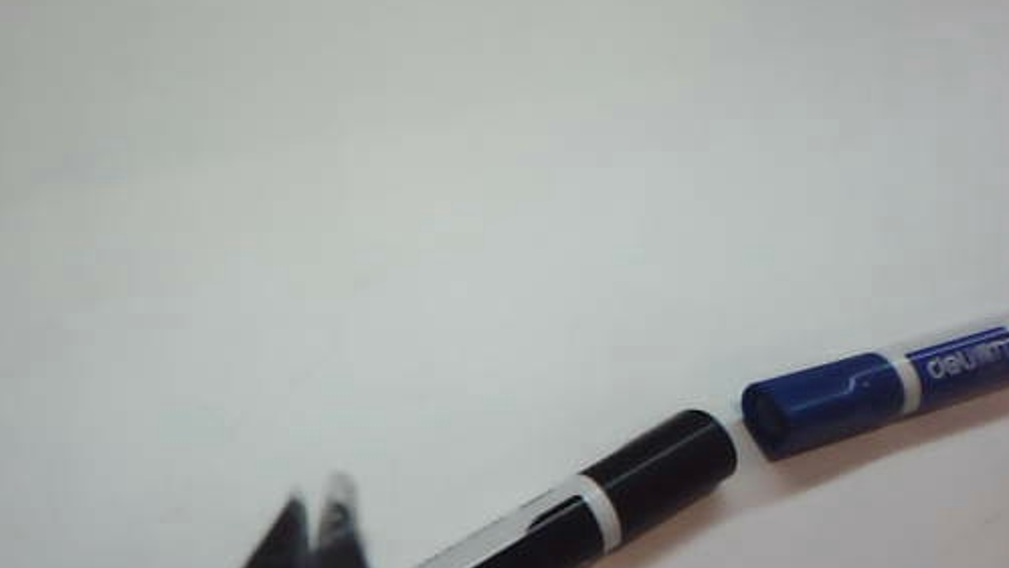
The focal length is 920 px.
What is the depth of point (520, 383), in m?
0.21
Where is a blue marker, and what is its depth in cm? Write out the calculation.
Position in the image: (819, 405)
Opposite edges: (882, 350), (901, 414)
Span in the image = sqrt((901 - 882)^2 + (414 - 350)^2) = 67 px
True span ≈ 1.4 cm
Depth = focal length * true span / span in the image = 920 * 1.4 / 67 = 19.2 cm
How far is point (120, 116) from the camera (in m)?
0.26
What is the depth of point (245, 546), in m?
0.18
